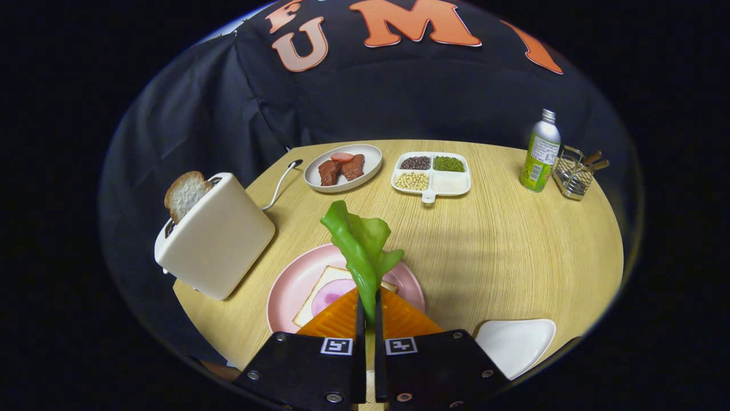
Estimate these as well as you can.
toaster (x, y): (x=219, y=237)
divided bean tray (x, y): (x=453, y=184)
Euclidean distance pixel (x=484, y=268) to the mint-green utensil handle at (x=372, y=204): not in the image
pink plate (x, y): (x=288, y=288)
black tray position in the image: no black tray in this image
